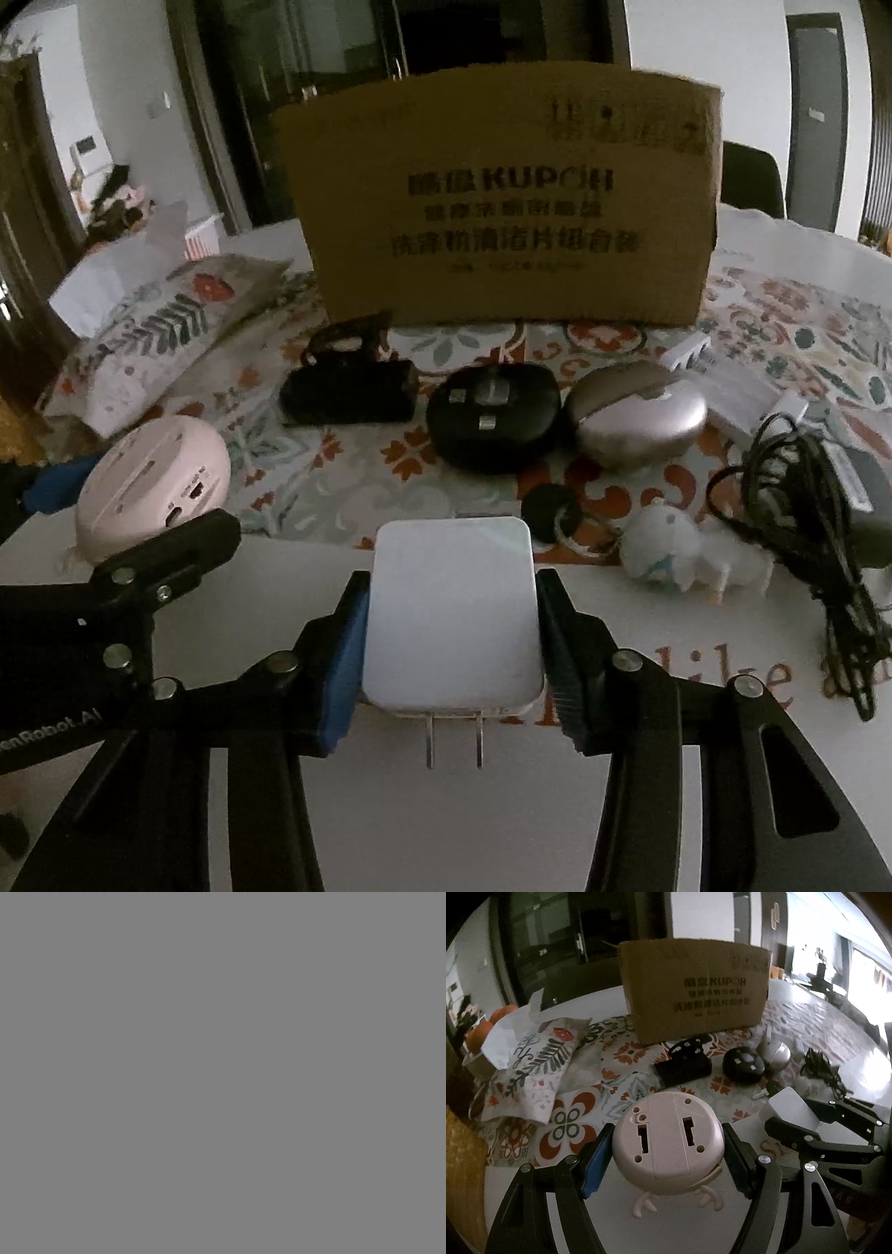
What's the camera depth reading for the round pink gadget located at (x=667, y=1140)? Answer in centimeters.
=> 8.9 cm
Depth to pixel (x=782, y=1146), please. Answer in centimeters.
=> 13.3 cm
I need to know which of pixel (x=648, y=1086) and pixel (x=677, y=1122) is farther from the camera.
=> pixel (x=648, y=1086)
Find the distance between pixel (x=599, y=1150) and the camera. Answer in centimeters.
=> 8.3 cm
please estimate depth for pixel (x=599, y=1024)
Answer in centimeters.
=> 31.9 cm
